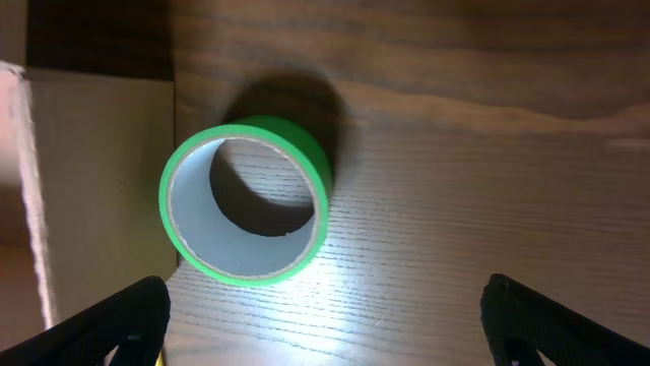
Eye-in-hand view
For this image, determine the depth of the point at x=293, y=259. Reply in plain English.
Answer: Around 178 millimeters.
Has the point at x=119, y=308 got more than 100 millimeters of space between it and the camera?
Answer: No.
When you look at this picture and think about how far things are from the camera, which would you say is nearer, the point at x=338, y=317 or the point at x=382, y=73? Reply in plain English.
Answer: the point at x=382, y=73
Which is closer: the point at x=233, y=301, the point at x=341, y=114? Reply in plain English.
Answer: The point at x=341, y=114, it seems.
Depth of the point at x=170, y=177 from the viewer? Reply in plain English.
Answer: It's 167 millimeters away.
